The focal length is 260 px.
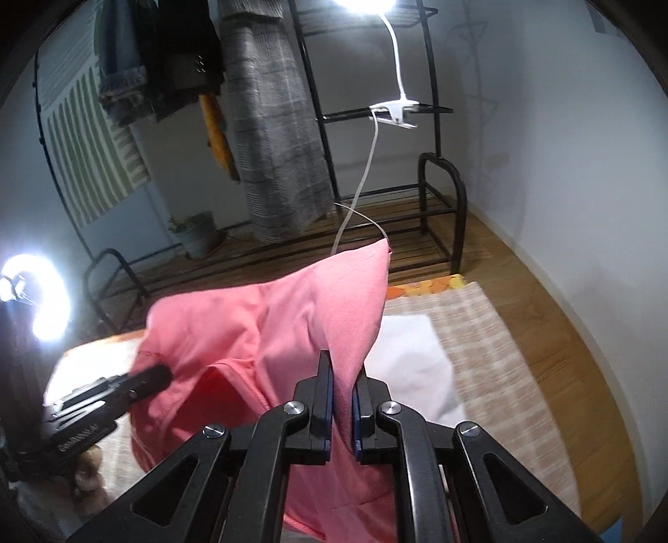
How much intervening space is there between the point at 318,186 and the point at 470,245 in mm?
713

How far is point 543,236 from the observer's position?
2.281 ft

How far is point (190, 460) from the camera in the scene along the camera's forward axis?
0.182 feet

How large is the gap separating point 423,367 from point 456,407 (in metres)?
0.06

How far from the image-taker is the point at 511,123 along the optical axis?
25.78 inches

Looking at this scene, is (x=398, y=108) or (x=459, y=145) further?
(x=459, y=145)

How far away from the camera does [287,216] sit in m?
0.53

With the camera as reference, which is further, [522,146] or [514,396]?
[522,146]

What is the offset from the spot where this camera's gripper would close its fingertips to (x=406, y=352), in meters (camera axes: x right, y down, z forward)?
(0.074, 0.028, 0.127)

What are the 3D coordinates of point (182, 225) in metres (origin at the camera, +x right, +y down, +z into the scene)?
(-0.522, -0.223, 0.745)

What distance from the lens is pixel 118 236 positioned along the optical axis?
120.1 cm

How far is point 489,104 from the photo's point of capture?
0.72 m

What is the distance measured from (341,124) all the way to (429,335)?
110.8 centimetres

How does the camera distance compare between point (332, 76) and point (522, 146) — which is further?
point (332, 76)

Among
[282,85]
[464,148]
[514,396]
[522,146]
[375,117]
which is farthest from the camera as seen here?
[464,148]

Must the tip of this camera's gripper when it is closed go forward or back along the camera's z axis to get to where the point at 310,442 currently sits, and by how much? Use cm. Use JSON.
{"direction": "back", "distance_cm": 5.9}

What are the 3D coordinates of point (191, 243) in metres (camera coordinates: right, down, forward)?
(-0.486, -0.161, 0.760)

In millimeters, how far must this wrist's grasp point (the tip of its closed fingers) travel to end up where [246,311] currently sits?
113

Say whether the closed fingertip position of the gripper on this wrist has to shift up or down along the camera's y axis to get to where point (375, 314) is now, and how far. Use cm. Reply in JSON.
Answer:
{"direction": "up", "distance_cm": 2.5}

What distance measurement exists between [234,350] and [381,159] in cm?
122.4

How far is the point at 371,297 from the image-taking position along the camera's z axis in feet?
0.42

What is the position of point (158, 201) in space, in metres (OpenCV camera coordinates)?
(-1.010, -0.512, 1.148)

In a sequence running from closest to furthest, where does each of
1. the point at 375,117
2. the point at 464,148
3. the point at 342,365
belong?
the point at 342,365 → the point at 375,117 → the point at 464,148

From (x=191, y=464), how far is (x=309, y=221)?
58.7cm

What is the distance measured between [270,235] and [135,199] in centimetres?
122.7

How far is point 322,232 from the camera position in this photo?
765 millimetres

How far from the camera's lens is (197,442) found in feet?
0.20
